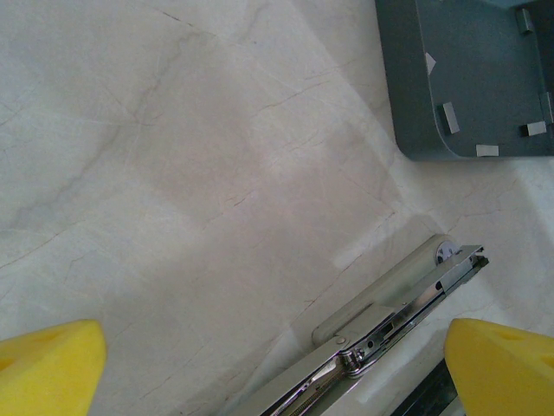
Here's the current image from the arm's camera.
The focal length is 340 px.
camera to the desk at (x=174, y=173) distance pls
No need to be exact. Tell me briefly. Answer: Roughly 19 centimeters from the viewpoint.
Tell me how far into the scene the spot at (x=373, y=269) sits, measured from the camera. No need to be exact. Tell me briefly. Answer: Looks like 24 centimeters.
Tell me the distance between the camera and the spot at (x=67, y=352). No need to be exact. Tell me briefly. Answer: About 8 centimeters from the camera.
